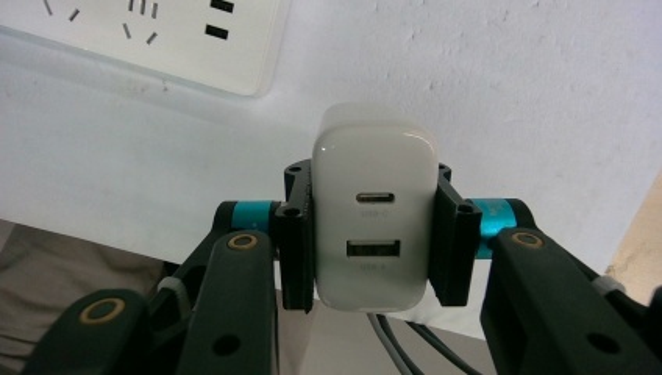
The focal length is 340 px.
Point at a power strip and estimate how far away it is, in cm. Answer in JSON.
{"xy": [203, 41], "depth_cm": 18.4}
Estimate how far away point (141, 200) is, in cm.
23.6
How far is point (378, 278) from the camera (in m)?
0.099
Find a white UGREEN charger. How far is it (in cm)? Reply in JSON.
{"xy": [375, 161], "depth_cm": 9.0}
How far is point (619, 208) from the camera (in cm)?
23.7
